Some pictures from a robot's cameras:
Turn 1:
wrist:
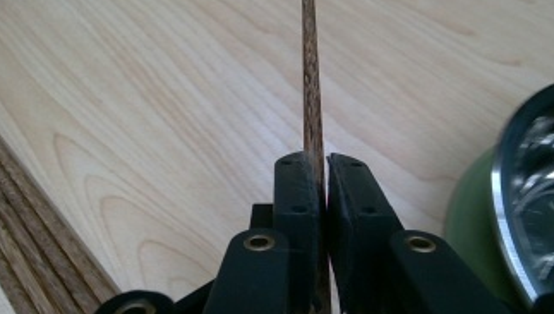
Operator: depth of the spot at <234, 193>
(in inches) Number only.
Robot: 7.0
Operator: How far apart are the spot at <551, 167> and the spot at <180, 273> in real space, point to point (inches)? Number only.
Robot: 6.5
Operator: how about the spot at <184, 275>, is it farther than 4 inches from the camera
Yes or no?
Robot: yes
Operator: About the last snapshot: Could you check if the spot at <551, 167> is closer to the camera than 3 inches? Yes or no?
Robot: no
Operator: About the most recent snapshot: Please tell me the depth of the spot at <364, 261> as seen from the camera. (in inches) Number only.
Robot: 3.1
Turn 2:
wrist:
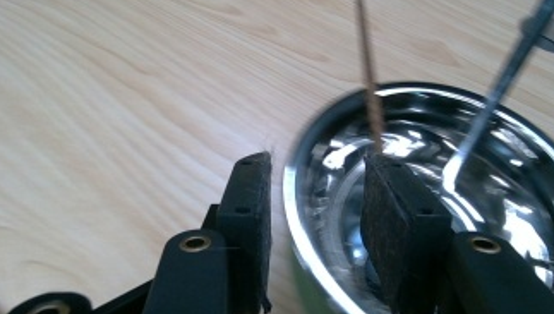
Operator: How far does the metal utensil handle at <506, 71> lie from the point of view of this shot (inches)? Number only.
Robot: 7.3
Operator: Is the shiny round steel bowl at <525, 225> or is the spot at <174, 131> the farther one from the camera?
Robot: spot at <174, 131>
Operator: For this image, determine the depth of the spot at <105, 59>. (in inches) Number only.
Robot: 10.7
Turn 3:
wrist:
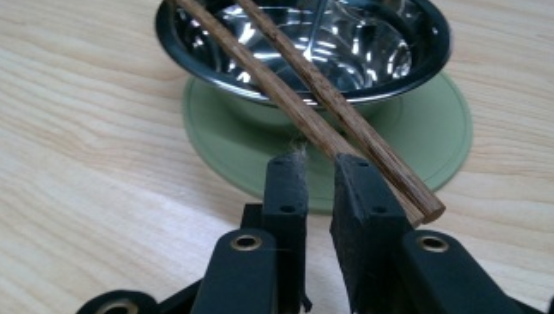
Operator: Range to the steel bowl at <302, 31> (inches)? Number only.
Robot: 8.9
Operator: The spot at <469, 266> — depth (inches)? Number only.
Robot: 2.5
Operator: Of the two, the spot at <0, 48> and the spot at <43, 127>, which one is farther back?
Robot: spot at <0, 48>
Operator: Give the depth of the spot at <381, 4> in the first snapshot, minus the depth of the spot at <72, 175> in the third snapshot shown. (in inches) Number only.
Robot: 2.7
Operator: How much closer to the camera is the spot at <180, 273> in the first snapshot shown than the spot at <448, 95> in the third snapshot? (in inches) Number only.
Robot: 2.4
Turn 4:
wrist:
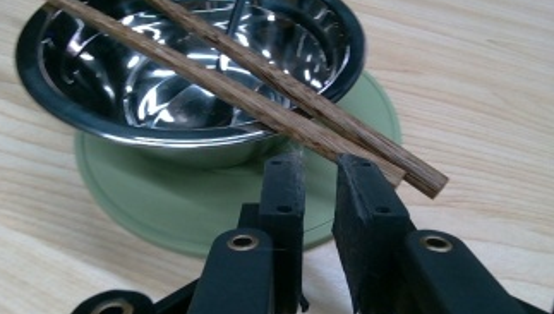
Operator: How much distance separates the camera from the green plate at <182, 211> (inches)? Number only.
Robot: 6.0
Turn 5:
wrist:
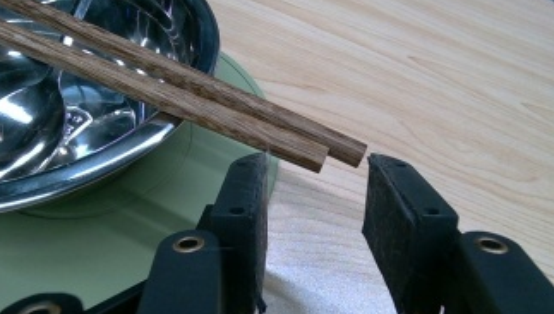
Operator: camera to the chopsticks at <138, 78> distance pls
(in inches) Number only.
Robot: 4.0
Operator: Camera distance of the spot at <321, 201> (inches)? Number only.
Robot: 6.3
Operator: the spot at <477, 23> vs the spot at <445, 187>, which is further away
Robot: spot at <477, 23>
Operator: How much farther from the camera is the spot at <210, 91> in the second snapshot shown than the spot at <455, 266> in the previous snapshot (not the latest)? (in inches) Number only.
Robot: 7.6
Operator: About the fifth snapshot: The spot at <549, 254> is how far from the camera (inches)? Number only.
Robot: 6.5
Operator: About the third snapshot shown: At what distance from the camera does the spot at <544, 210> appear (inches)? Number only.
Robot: 6.6
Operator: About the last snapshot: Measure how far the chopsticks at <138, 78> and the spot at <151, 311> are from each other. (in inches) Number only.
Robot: 2.7
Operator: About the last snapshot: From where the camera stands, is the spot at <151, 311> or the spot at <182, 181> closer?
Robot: spot at <151, 311>
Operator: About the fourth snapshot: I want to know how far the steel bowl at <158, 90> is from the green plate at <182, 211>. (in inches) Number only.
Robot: 2.6
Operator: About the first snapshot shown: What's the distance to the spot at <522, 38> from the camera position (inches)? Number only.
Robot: 9.2
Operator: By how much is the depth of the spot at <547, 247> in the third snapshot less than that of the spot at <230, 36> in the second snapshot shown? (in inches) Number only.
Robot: 5.3
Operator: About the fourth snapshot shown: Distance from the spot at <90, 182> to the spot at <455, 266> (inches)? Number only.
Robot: 5.9
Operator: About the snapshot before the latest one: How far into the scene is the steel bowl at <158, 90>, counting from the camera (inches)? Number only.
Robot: 7.3
